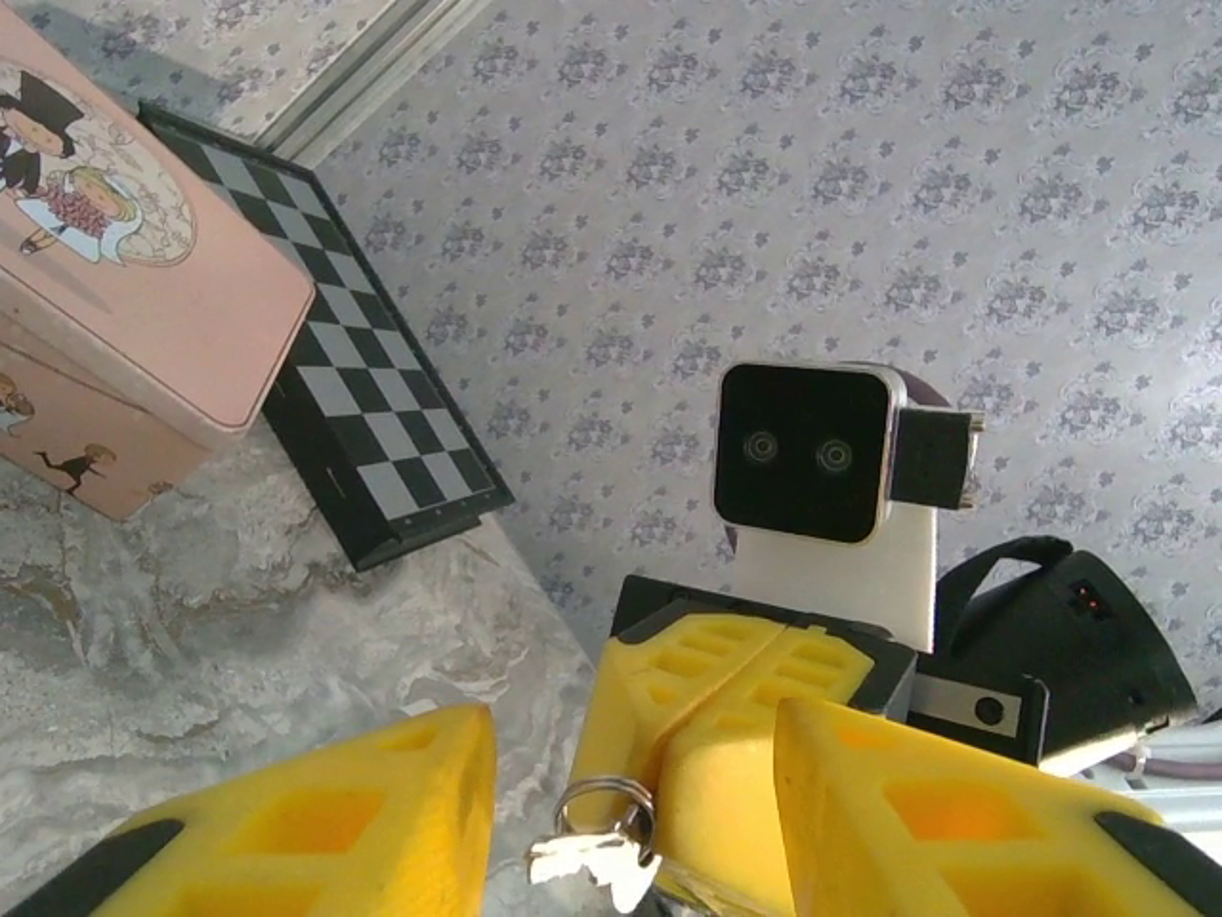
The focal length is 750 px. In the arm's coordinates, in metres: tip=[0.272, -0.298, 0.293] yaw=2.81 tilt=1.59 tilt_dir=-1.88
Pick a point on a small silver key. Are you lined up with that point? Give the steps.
Small silver key: at (608, 849)
Spot straight below the gripper: below the image
Gap right in the image ≈ 0.014 m
Gap up in the image ≈ 0.000 m
Image right, in the arm's axes = (cos(yaw), sin(yaw)) = (cos(2.81), sin(2.81)) = (-0.946, 0.326)
Image up, in the arm's axes = (-sin(yaw), cos(yaw)) = (-0.326, -0.946)
Move = gap right · image right + gap up · image up = 0.014 · (-0.946, 0.326) + 0.000 · (-0.326, -0.946) = (-0.013, 0.005) m
Goal = tip + move = (0.272, -0.298) + (-0.013, 0.005) = (0.259, -0.293) m
Distance to move = √((-0.013)² + 0.005²) = 0.014 m
Lined up (within 0.02 m)? 0.014 < 0.02, so yes
